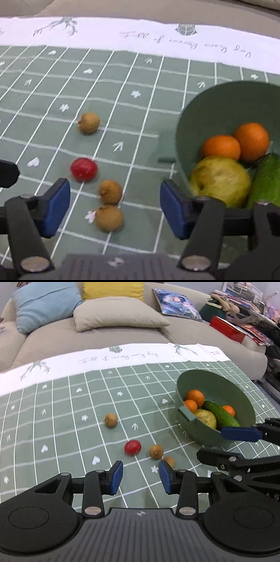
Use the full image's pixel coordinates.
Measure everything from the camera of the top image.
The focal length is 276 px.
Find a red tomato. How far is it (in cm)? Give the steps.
Position in the image: (83, 168)
Edges: (69, 170), (98, 170)
Apparent size = 98 - 69 = 29 px
Physical size: about 3.2 cm
Depth = focal length * physical size / apparent size = 276 * 3.2 / 29 = 30.5 cm
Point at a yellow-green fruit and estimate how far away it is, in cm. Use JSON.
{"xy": [220, 179], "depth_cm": 22.6}
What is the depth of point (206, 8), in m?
0.630
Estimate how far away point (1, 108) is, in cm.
40.8
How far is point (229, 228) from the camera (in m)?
0.087
